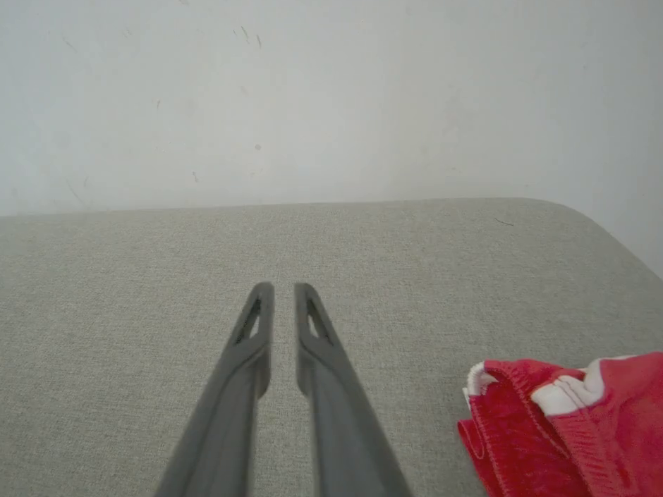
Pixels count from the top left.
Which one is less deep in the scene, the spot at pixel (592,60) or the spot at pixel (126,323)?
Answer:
Comparing the spot at pixel (592,60) with the spot at pixel (126,323), the nearer to the camera is the spot at pixel (126,323).
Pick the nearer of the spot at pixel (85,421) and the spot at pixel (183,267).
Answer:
Looking at the spot at pixel (85,421) and the spot at pixel (183,267), what sits nearer the lens is the spot at pixel (85,421).
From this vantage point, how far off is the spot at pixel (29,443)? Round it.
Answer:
The estimated depth of the spot at pixel (29,443) from the camera is 20 cm.
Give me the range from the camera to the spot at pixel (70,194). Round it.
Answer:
From the viewpoint of this photo, the spot at pixel (70,194) is 63 cm away.
